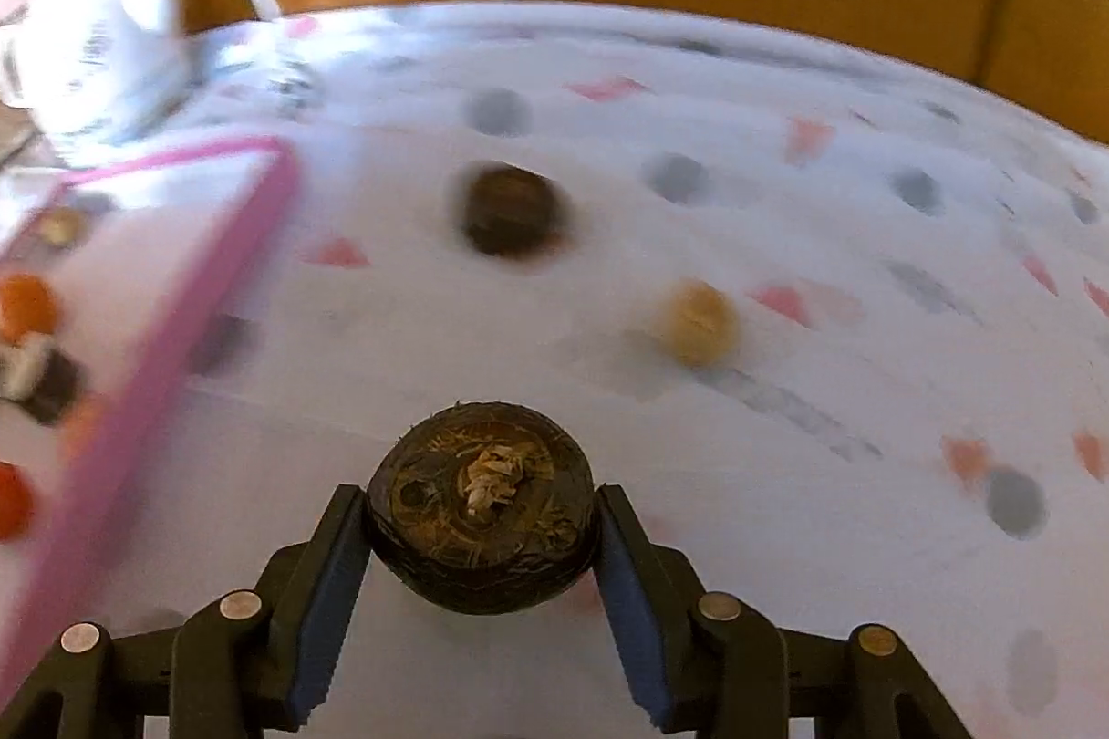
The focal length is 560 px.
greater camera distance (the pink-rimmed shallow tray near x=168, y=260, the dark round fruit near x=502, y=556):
the pink-rimmed shallow tray
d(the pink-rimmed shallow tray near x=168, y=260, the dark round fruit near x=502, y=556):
9 inches
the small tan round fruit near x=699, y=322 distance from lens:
7 inches
